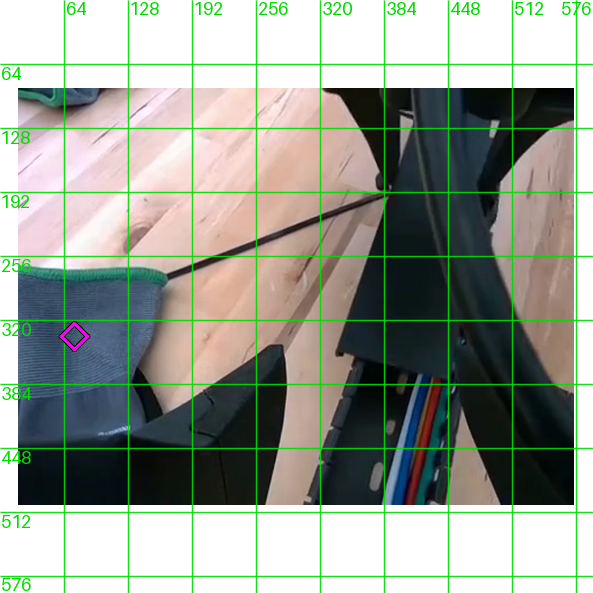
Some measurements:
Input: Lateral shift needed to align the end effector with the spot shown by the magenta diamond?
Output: 15.4cm to the left
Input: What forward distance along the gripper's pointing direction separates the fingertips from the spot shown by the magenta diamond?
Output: 8.4cm
